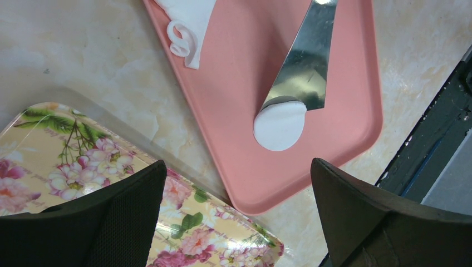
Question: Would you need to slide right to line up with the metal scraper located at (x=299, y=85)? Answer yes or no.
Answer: yes

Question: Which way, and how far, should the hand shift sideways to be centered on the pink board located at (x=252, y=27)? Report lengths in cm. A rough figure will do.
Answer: right: 1 centimeter

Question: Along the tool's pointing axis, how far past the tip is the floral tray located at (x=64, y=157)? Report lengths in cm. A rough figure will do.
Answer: about 3 centimeters

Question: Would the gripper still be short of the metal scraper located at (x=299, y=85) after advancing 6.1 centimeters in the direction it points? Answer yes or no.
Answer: yes

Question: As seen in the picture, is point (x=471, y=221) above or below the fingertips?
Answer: below

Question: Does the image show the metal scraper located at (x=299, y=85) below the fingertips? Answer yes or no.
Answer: no

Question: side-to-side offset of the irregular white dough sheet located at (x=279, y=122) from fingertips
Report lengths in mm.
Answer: right: 43 millimeters

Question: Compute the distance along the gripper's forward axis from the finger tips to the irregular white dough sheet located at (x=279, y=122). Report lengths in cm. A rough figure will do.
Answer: about 10 centimeters

